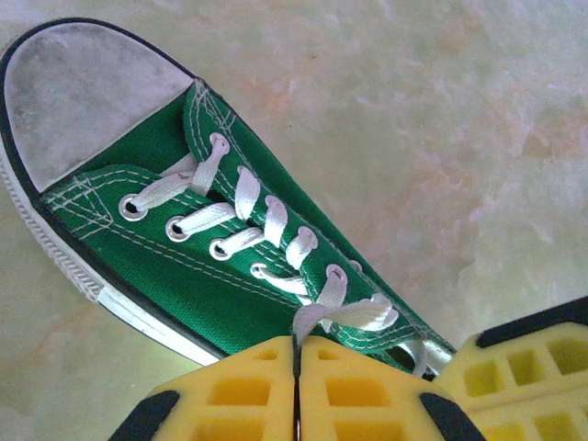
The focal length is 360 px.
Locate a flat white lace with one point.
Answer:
(354, 314)

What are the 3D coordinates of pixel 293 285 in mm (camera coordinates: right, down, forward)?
(0, 23, 126)

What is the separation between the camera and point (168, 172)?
0.13m

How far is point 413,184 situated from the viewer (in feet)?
0.76

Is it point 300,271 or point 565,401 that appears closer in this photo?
point 565,401

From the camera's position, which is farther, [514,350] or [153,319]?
[153,319]

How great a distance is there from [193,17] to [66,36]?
0.292ft

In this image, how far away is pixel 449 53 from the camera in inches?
11.45

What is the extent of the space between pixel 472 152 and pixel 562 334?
0.640 ft

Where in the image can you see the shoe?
(184, 266)

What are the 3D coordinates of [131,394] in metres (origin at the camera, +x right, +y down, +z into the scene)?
(-0.062, 0.067, 0.137)

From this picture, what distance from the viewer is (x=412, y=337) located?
127 mm

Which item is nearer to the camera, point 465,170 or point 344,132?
point 344,132

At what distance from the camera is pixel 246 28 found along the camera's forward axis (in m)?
0.21

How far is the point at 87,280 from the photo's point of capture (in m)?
0.12

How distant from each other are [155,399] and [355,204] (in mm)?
161

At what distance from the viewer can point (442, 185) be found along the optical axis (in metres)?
0.24

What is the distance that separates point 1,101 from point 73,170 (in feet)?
0.11

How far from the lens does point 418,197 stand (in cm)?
22.9
